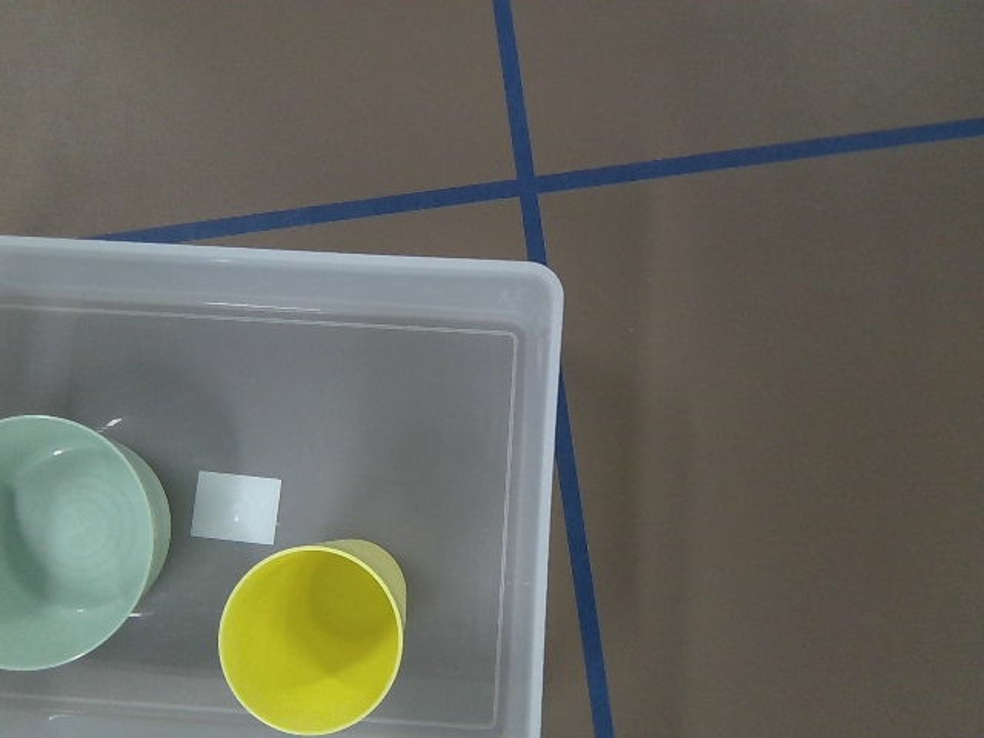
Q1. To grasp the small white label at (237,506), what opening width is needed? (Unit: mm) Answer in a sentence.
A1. The breadth of the small white label at (237,506) is about 45 mm.

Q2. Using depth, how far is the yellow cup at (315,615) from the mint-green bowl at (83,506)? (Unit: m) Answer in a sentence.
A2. The yellow cup at (315,615) and the mint-green bowl at (83,506) are 0.140 m apart.

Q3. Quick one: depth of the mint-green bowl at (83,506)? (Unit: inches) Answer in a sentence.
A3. The estimated depth of the mint-green bowl at (83,506) from the camera is 15.2 in.

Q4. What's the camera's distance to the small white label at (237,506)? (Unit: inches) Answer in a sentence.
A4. Relative to the camera, the small white label at (237,506) sits at a depth of 15.2 in.

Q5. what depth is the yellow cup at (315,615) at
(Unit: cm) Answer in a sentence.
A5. Relative to the camera, the yellow cup at (315,615) sits at a depth of 37.3 cm.

